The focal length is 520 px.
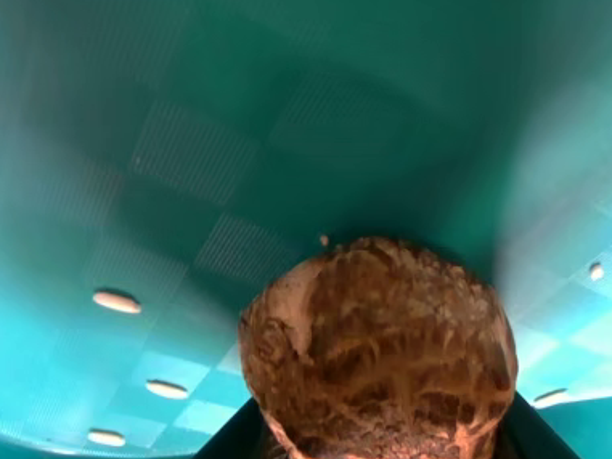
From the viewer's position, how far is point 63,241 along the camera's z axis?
79mm

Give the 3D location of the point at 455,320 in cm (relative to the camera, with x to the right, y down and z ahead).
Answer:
(1.9, 1.1, 6.4)

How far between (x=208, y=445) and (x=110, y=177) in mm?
36

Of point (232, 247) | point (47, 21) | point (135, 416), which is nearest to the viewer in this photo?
point (47, 21)

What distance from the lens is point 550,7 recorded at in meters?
0.05

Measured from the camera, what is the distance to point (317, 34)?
0.176 ft

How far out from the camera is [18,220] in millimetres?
77

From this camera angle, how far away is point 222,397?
110 millimetres

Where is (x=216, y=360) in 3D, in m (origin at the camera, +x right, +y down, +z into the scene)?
(-0.016, 0.024, 0.100)

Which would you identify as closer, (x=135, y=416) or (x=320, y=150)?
(x=320, y=150)

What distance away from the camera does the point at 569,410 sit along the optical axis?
104mm

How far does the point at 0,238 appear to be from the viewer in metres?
0.08

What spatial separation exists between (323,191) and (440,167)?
15 mm

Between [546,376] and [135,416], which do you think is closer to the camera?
[546,376]

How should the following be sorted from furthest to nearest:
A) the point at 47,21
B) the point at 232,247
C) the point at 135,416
the point at 135,416 > the point at 232,247 > the point at 47,21

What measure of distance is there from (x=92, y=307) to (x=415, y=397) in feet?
0.18

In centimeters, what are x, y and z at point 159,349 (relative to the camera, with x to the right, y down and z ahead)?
(-2.5, 2.1, 9.8)

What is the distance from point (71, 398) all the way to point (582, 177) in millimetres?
105

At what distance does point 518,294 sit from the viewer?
0.263 ft

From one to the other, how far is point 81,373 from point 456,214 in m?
0.08

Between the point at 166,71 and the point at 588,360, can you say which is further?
the point at 588,360

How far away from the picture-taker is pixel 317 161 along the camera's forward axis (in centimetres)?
6.5

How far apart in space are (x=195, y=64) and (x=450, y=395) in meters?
0.05
